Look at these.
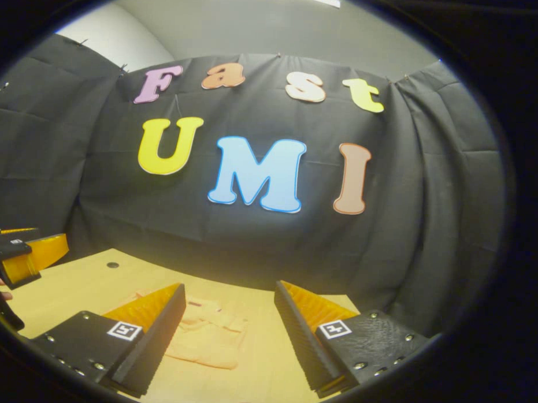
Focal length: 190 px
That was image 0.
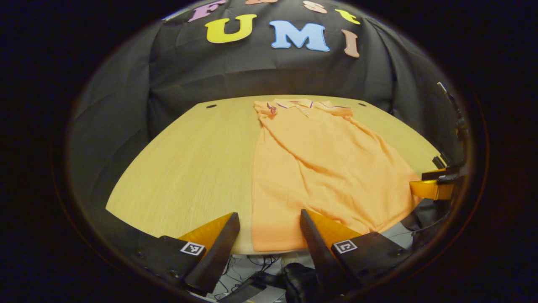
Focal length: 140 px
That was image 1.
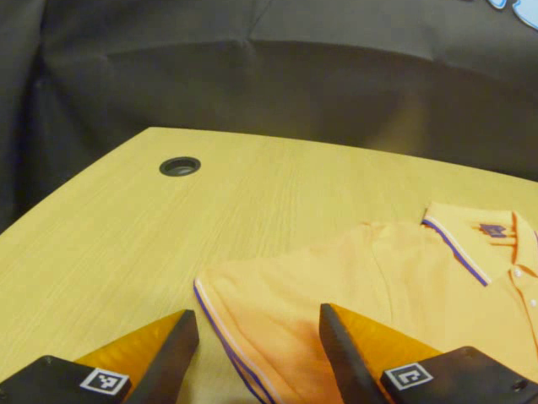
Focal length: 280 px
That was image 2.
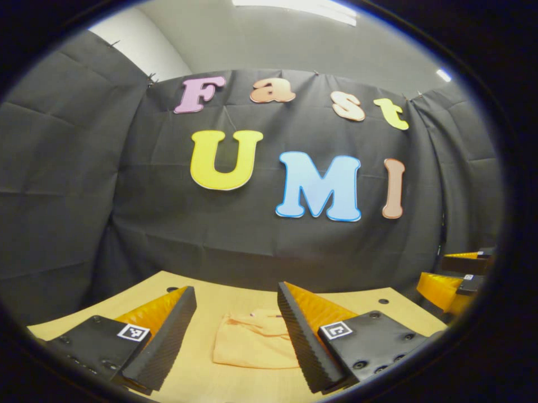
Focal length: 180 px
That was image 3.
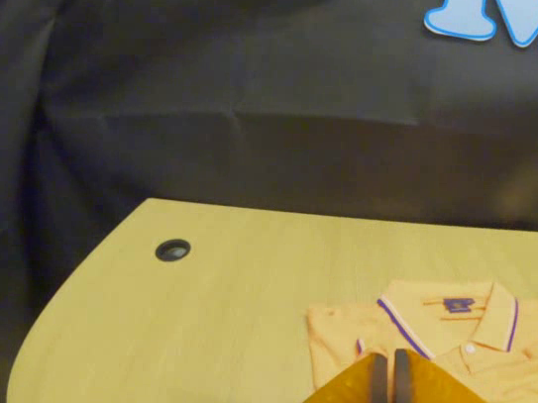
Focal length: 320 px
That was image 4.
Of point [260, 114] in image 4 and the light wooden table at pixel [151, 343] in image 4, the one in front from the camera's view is the light wooden table at pixel [151, 343] in image 4.
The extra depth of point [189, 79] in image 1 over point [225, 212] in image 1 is 478 mm.
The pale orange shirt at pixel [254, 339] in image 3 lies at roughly 355 mm from the camera.
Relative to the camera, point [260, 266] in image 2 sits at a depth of 212 mm.
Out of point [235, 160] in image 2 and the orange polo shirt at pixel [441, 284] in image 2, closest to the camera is the orange polo shirt at pixel [441, 284] in image 2.
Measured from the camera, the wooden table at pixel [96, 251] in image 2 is 204 mm away.
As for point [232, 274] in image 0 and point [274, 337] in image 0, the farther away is point [232, 274] in image 0.
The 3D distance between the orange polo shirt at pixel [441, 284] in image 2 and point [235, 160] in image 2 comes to 312 mm.
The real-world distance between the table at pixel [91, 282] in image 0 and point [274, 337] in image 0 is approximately 591 mm.
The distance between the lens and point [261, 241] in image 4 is 519 mm.
